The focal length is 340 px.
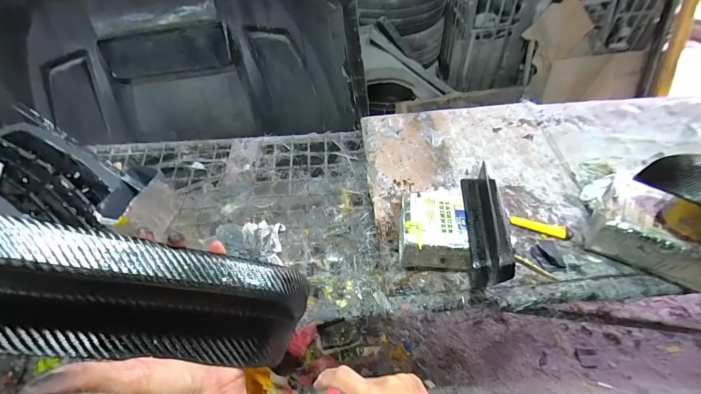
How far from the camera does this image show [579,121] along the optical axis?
3.455ft

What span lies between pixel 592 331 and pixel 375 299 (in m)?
1.093

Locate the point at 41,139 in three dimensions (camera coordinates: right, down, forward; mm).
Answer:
(-989, -184, 1074)

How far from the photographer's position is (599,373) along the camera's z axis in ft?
4.084

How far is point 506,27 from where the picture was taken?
1.679 meters

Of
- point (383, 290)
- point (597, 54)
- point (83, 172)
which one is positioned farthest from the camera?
point (597, 54)

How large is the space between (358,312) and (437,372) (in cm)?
75.7

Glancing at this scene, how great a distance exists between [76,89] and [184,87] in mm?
454

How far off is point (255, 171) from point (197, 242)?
272 millimetres

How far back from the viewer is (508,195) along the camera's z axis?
922 mm

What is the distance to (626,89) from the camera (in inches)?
71.18

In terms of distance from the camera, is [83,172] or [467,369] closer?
[83,172]

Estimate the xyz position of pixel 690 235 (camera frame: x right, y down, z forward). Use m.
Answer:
(0.678, 0.077, 0.670)

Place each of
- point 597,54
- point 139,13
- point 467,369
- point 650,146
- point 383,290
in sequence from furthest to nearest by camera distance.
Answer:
point 597,54 > point 139,13 > point 467,369 > point 650,146 > point 383,290

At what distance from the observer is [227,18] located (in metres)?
1.473

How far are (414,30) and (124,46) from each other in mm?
1378

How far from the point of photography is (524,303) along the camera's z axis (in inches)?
29.77

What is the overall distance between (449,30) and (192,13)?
1.332m

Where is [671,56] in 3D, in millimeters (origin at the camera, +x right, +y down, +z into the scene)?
(1712, -751, 1790)

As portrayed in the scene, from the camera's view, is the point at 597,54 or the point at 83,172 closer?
the point at 83,172

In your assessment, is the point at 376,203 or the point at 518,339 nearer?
the point at 376,203

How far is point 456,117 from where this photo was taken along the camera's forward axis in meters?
1.116

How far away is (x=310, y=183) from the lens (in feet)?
3.302
